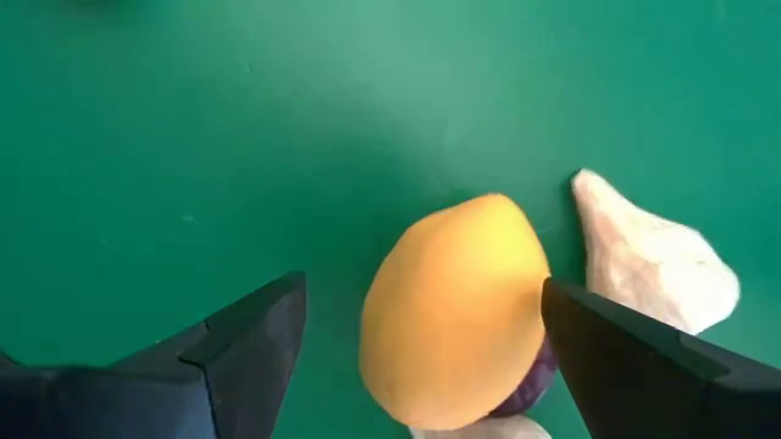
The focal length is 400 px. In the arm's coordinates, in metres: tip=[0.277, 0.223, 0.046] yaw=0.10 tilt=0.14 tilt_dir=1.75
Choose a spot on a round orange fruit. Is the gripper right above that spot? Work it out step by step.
Round orange fruit: pixel (454, 311)
Where the gripper would land: (431, 287)
Gap right in the image ≈ 0.007 m
Gap up in the image ≈ -0.005 m
Image right, in the arm's axes = (cos(yaw), sin(yaw)) = (cos(0.10), sin(0.10)) = (0.995, 0.100)
Image up, in the arm's axes = (-sin(yaw), cos(yaw)) = (-0.100, 0.995)
Move = gap right × image right + gap up × image up = 0.007 × (0.995, 0.100) + (-0.005) × (-0.100, 0.995) = (0.007, -0.004) m
New position = tip + move = (0.277, 0.223) + (0.007, -0.004) = (0.284, 0.219) m
Distance to move = √(0.007² + (-0.004)²) = 0.008 m
Lined up (within 0.02 m)? 0.008 < 0.02, so yes
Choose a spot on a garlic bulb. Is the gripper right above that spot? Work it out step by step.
Garlic bulb: pixel (653, 262)
Where the gripper would land: (431, 287)
Gap right in the image ≈ 0.073 m
Gap up in the image ≈ 0.001 m
Image right, in the arm's axes = (cos(yaw), sin(yaw)) = (cos(0.10), sin(0.10)) = (0.995, 0.100)
Image up, in the arm's axes = (-sin(yaw), cos(yaw)) = (-0.100, 0.995)
Move = gap right × image right + gap up × image up = 0.073 × (0.995, 0.100) + 0.001 × (-0.100, 0.995) = (0.073, 0.008) m
New position = tip + move = (0.277, 0.223) + (0.073, 0.008) = (0.350, 0.231) m
Distance to move = √(0.073² + 0.008²) = 0.073 m
Lined up (within 0.02 m)? 0.073 ≥ 0.02, so no
